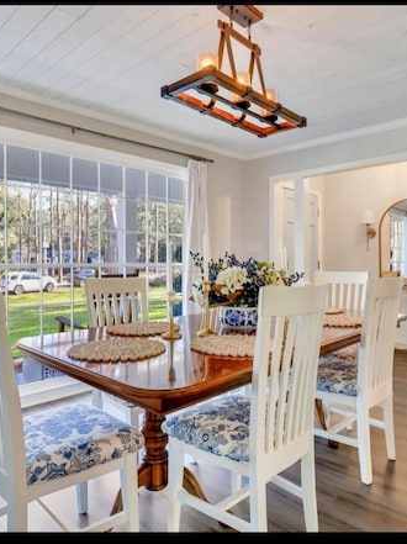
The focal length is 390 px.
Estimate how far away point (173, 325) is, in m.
1.953
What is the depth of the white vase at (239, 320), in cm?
213.3
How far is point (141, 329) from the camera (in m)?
2.139
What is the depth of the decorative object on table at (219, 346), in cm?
173.9
